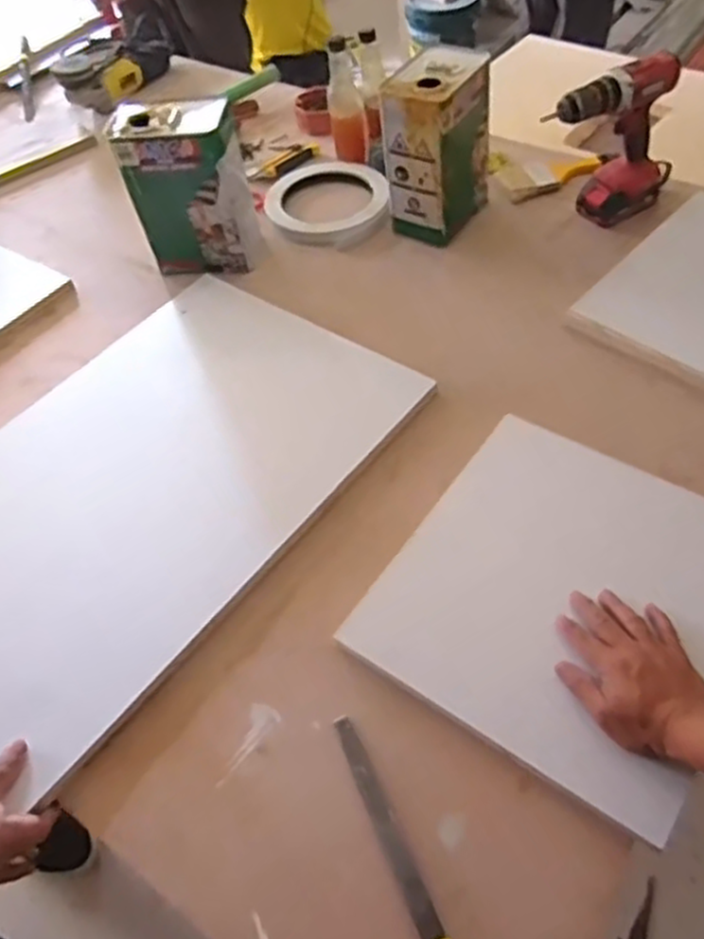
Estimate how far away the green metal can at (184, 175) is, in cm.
109.4
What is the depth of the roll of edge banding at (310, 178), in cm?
120.8
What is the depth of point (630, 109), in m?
1.046
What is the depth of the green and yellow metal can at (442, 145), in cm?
110.7
